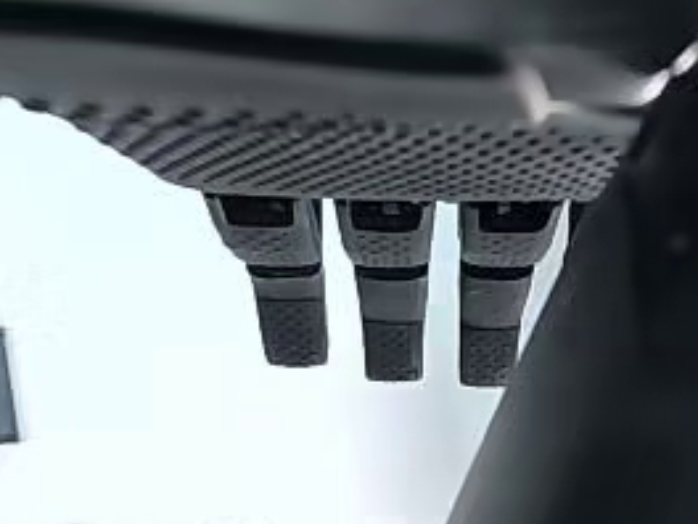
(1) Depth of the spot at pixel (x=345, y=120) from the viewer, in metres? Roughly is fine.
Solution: ~0.07 meters.
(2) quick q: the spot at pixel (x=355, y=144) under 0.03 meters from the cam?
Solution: Nope.
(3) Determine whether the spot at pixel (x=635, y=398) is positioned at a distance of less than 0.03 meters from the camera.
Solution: Nope.
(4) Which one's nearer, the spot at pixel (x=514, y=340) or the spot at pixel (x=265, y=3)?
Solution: The spot at pixel (x=265, y=3).
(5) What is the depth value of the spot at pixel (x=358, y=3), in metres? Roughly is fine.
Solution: ~0.05 meters.
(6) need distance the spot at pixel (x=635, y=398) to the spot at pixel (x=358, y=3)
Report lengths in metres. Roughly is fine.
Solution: ~0.03 meters.
